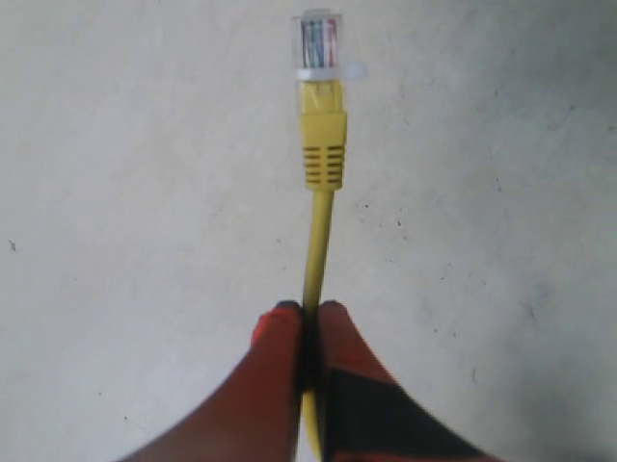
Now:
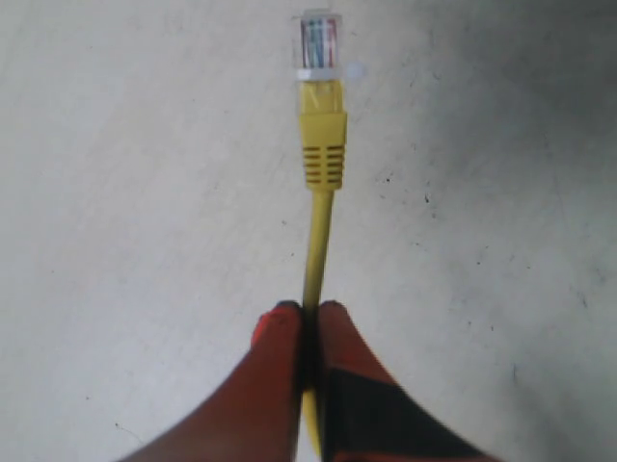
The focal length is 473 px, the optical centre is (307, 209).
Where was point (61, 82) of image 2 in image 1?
[92, 120]
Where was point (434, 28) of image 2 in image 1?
[405, 81]
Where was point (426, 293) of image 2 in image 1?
[398, 303]
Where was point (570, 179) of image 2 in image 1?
[518, 208]
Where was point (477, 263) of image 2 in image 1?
[442, 278]
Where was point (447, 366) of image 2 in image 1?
[417, 368]
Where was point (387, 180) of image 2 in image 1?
[366, 206]
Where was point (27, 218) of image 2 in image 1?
[56, 236]
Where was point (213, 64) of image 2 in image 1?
[221, 107]
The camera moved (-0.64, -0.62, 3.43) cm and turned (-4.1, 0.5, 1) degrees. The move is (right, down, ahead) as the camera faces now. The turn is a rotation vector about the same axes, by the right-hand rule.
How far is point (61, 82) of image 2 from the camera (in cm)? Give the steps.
In image 1: (92, 120)
Lens distortion: small
Corrected for the turn = (92, 120) rotated by (4.1, -0.5, -1) degrees = (82, 88)
Shift in x = 82 - 61 = 21 px
Pixels from centre = 82 - 307 = -225 px
Depth = (focal length · move right - pixels from centre · move ahead) / shift = (473 · (-0.64) - (-225) · 3.43) / 21 = (-302.72 - (-771.75)) / 21 = 469.03 / 21 = 22.3 cm
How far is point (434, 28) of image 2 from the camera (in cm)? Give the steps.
In image 1: (405, 81)
Lens distortion: small
Corrected for the turn = (405, 81) rotated by (4.1, -0.5, -1) degrees = (400, 42)
Shift in x = 400 - 434 = -34 px
Pixels from centre = 400 - 307 = 93 px
Depth = (focal length · move right - pixels from centre · move ahead) / shift = (473 · (-0.64) - 93 · 3.43) / (-34) = (-302.72 - 318.99) / (-34) = -621.71 / (-34) = 18.3 cm
